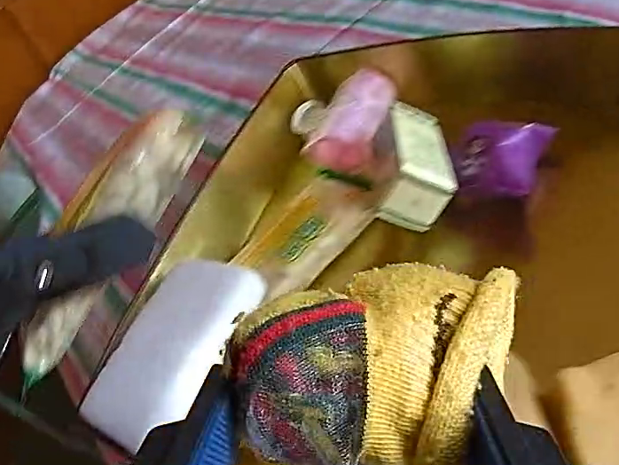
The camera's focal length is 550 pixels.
### Edge to edge, how wide is the purple packet at (503, 154)? No need to be exact.
5cm

### Calculate the distance from the small pale box at (419, 163) to the purple packet at (503, 154). No need to be exact.
4cm

### Please report the distance between the lens and the rolled yellow sock at (405, 367). No need to be exact.
10cm

